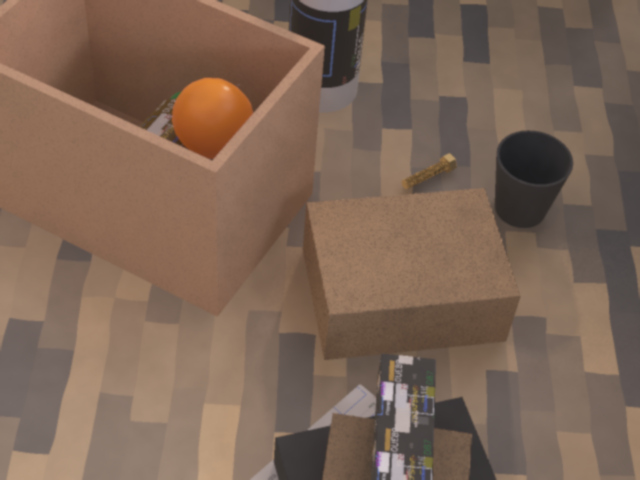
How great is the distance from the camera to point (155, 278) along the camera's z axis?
1.228m

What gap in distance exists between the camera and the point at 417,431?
38.87 inches

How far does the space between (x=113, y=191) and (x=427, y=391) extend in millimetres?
372

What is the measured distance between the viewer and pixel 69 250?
4.137ft

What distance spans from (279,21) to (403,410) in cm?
68.2

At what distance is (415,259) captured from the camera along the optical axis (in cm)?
118.0

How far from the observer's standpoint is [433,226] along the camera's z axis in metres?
1.209

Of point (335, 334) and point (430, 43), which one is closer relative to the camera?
point (335, 334)

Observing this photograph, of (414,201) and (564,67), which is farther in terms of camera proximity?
(564,67)

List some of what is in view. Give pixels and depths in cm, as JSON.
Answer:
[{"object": "bolt", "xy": [431, 171], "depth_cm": 134.7}]

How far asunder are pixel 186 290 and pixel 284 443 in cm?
22.8

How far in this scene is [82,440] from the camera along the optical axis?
111.8cm

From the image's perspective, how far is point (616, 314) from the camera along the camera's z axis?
4.102 feet

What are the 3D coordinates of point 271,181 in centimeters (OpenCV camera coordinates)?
(-4.9, -5.9, 119.1)

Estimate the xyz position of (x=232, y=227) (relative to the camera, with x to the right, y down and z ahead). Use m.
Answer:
(-0.085, -0.012, 1.145)

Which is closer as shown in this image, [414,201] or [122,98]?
[414,201]

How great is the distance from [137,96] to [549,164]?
0.474 metres

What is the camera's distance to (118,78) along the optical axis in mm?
1351
